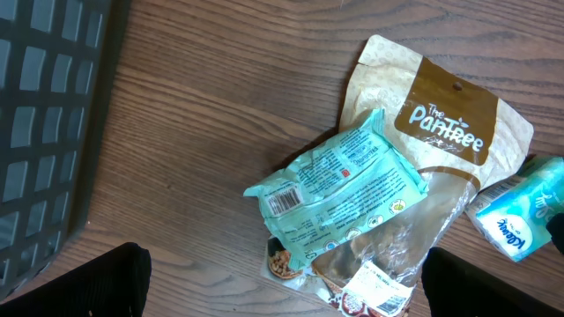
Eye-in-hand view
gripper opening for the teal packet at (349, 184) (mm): 72
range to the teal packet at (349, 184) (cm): 21
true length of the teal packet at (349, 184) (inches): 5
